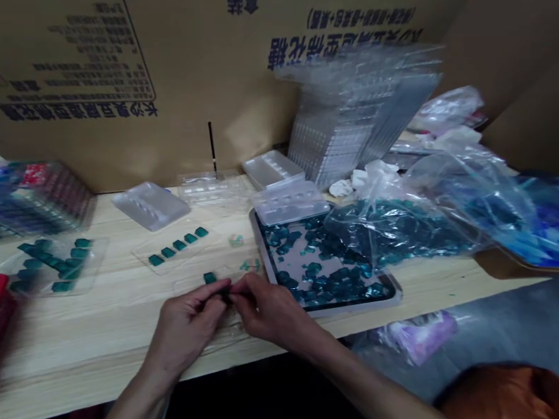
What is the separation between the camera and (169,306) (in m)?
0.220

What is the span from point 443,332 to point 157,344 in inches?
22.99

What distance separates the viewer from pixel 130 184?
49.8 centimetres

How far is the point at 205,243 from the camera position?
42.8 cm

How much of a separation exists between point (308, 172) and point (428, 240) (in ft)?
0.952

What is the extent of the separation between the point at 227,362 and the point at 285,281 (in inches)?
6.59

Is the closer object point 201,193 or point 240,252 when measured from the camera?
point 240,252

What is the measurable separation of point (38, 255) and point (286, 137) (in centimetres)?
61.4

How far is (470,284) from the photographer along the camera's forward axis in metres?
0.425

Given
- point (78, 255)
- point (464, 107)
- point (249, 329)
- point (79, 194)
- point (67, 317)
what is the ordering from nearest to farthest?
point (249, 329) < point (67, 317) < point (78, 255) < point (79, 194) < point (464, 107)

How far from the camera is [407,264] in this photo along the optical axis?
0.427m

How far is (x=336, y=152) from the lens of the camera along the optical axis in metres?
0.507

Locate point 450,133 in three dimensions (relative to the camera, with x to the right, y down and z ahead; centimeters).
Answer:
(52.2, -30.6, 81.2)

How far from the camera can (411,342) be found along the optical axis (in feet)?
1.462

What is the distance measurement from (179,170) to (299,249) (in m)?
0.356

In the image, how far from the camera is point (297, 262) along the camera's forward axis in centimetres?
41.5

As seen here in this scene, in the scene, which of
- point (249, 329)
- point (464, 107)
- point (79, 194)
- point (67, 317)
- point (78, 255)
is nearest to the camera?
point (249, 329)

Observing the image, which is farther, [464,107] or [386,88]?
[464,107]

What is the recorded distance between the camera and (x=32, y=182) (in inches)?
13.68

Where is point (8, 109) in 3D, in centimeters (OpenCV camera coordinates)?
(-42.5, -21.1, 31.3)

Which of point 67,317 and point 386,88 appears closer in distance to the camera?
point 67,317

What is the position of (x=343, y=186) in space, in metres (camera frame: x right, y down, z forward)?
(0.148, -0.070, 0.570)

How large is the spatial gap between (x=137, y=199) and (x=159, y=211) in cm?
7.1
